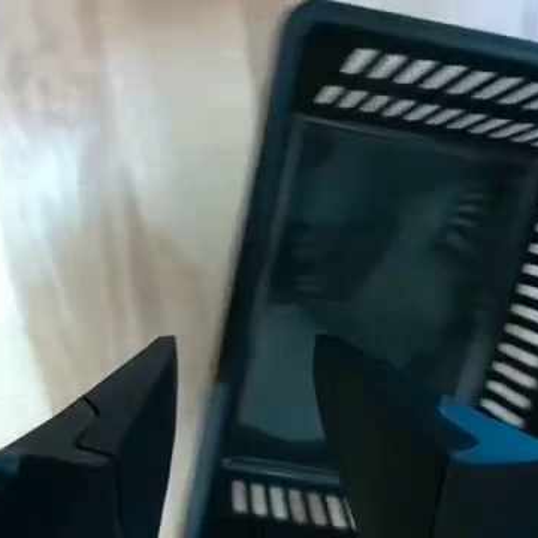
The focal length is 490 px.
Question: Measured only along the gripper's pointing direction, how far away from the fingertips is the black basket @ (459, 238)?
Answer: 0.066 m.

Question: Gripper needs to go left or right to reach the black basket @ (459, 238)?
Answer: Right.

